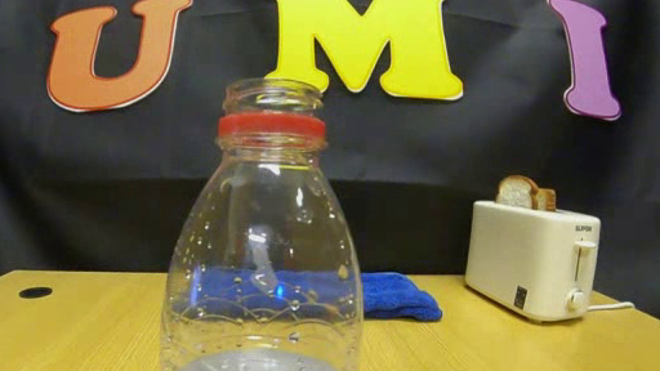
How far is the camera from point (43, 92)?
625 millimetres

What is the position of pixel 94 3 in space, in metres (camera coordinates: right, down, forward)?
(-0.421, -0.443, 0.645)

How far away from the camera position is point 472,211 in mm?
676

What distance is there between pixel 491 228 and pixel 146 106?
584 mm

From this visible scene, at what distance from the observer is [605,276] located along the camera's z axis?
682 mm

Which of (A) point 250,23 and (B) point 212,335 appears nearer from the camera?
(B) point 212,335

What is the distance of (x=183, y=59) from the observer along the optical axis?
2.116 ft

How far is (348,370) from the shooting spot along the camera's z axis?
9.8 centimetres

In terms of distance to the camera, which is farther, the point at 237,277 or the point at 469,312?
the point at 469,312

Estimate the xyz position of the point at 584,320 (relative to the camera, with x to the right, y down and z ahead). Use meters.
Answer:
(0.365, 0.181, 0.469)

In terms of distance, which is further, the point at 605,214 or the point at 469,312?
the point at 605,214

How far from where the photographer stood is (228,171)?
10.3 centimetres

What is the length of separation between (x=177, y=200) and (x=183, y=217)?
1.31 inches

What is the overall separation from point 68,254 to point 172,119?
337 millimetres

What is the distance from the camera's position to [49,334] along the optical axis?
33.3 cm

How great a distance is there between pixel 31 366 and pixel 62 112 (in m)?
0.55

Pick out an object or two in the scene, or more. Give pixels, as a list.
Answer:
- water bottle (263, 348)

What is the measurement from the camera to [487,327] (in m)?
0.44
